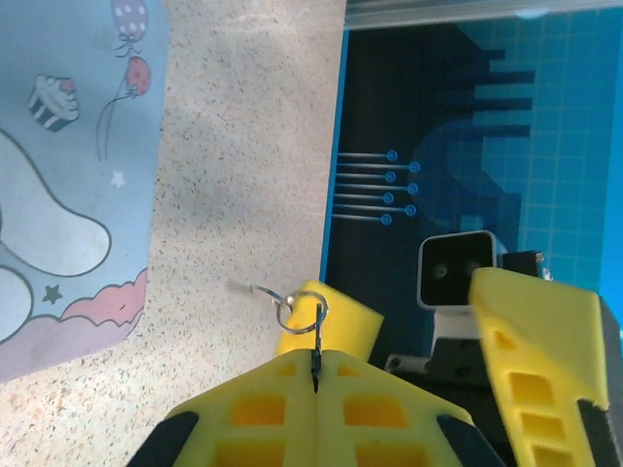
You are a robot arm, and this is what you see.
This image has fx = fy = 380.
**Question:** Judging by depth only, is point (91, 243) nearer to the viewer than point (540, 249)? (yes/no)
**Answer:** yes

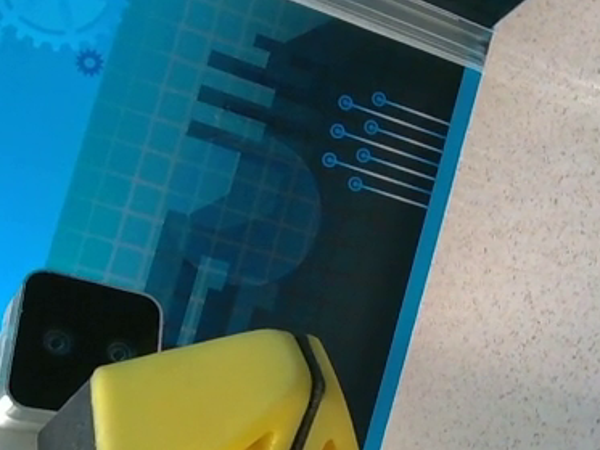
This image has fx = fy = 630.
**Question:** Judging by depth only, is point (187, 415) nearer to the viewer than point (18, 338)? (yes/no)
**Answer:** yes

